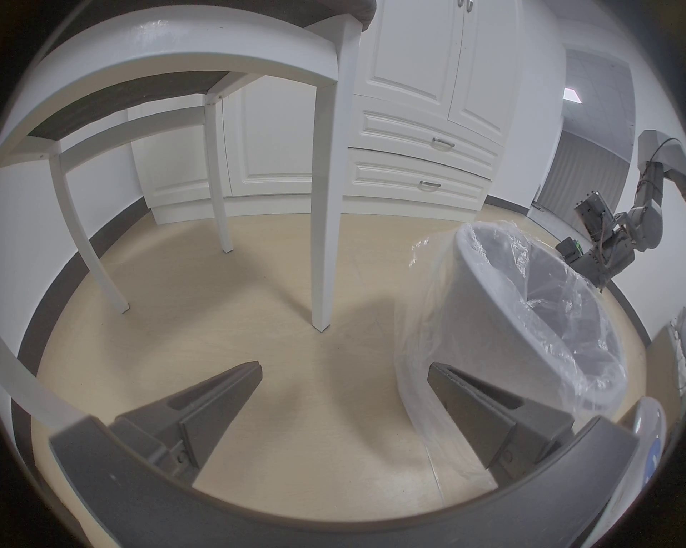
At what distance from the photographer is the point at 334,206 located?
0.188m

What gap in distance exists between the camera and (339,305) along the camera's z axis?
38.5 centimetres

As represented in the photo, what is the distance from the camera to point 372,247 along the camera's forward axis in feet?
1.885

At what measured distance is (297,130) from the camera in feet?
1.638

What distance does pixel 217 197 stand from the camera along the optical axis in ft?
1.249

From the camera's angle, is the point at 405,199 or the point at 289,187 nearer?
the point at 289,187

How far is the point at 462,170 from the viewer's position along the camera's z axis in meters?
0.672

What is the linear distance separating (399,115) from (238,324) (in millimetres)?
787

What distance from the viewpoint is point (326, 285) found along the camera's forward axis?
259 millimetres

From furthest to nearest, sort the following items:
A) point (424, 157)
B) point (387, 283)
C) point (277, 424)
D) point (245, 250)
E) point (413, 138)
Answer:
point (424, 157), point (413, 138), point (245, 250), point (387, 283), point (277, 424)

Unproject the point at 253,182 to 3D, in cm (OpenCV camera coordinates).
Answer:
(-32.1, -33.4, 58.6)

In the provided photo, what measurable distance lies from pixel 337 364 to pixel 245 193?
65.1 centimetres

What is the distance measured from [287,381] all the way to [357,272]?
0.304m

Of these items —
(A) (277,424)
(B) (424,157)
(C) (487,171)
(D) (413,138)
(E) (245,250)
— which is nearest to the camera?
(A) (277,424)

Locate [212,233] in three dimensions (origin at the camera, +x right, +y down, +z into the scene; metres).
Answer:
(-0.455, -0.146, 0.556)

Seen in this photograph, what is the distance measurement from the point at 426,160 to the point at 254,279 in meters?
0.753

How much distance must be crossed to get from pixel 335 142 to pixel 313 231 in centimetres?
9.9

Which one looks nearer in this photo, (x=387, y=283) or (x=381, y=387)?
(x=381, y=387)

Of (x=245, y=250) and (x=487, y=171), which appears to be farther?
(x=487, y=171)

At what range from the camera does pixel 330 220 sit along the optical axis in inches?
7.65

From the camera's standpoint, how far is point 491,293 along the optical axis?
95 mm

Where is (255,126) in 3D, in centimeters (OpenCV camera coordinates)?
(-28.0, -47.9, 46.0)

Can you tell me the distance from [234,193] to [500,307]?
77.6 centimetres
